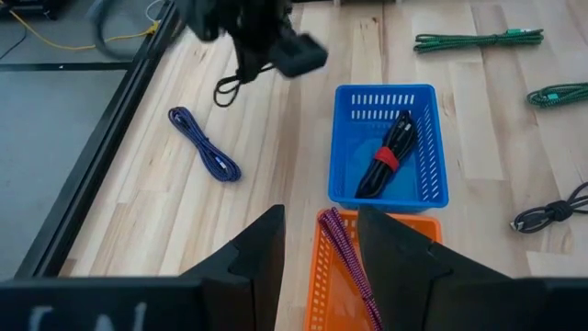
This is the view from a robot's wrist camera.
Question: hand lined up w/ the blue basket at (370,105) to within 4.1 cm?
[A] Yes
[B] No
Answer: B

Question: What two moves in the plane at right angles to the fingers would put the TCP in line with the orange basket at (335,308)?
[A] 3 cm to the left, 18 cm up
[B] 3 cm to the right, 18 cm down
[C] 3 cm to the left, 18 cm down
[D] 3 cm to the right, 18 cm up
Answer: B

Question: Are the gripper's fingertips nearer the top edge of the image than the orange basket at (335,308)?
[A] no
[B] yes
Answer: B

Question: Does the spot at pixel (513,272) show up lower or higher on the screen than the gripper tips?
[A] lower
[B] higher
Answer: A

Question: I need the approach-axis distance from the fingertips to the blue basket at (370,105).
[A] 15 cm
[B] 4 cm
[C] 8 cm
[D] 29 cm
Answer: D

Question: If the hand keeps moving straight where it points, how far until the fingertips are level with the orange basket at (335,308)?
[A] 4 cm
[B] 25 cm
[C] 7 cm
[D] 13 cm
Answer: D

